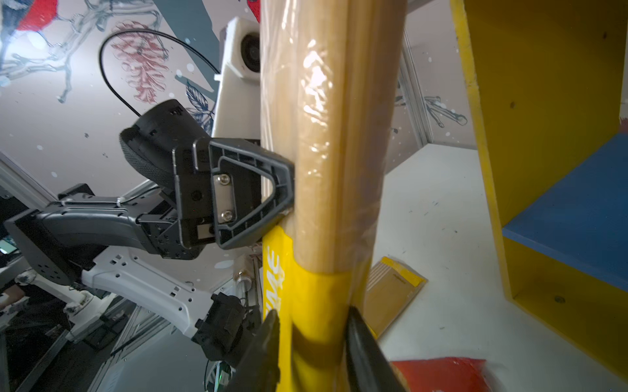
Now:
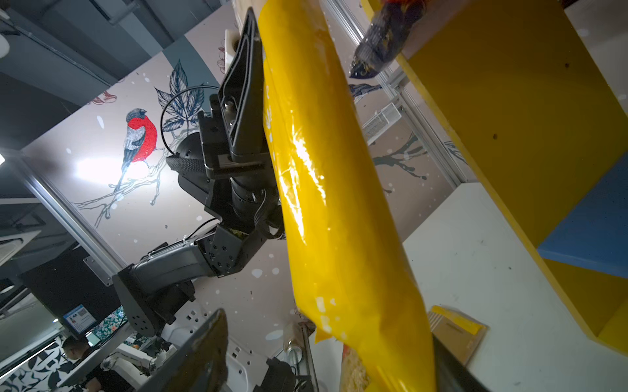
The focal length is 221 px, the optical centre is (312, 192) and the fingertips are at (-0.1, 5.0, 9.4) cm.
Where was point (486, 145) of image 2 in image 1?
[501, 112]
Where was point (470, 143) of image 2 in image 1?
[489, 108]
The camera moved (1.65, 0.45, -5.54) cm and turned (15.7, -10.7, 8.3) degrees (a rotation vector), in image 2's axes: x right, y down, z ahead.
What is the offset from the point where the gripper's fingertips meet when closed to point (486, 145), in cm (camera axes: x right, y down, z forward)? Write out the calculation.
In image 1: (501, 112)
Lens distortion: small
Corrected for the turn = (501, 112) rotated by (-15.7, 10.7, -8.3) degrees = (553, 135)
Parallax in x = 553 - 486 = 67 px
Pixels from centre = 553 - 312 = 241 px
Depth = (focal length * move right - pixels from centre * move ahead) / parallax = (221 * 1.65 - 241 * (-5.54)) / 67 = (364.65 - (-1335.14)) / 67 = 1699.79 / 67 = 25.4 cm
Right of the camera ≈ 20.1 cm
Down from the camera ≈ -5.1 cm
From the fingertips = (right, down, depth) - fingertips = (20.1, -5.1, 25.4) - (-0.1, 5.0, 9.4) = (20.2, -10.1, 16.0) cm
Between the fingers? no
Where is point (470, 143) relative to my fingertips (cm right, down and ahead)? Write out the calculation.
In image 1: (489, 108)
Lens distortion: small
Corrected for the turn = (489, 108) rotated by (-15.7, 10.7, -8.3) degrees = (537, 134)
Parallax in x = 537 - 470 = 67 px
Pixels from centre = 537 - 312 = 225 px
Depth = (focal length * move right - pixels from centre * move ahead) / parallax = (221 * 1.65 - 225 * (-5.54)) / 67 = (364.65 - (-1246.5)) / 67 = 1611.15 / 67 = 24.0 cm
Right of the camera ≈ 17.3 cm
Down from the camera ≈ -5.0 cm
From the fingertips = (right, down, depth) - fingertips = (17.3, -5.0, 24.0) - (-0.1, 5.0, 9.4) = (17.4, -10.0, 14.6) cm
Between the fingers? no
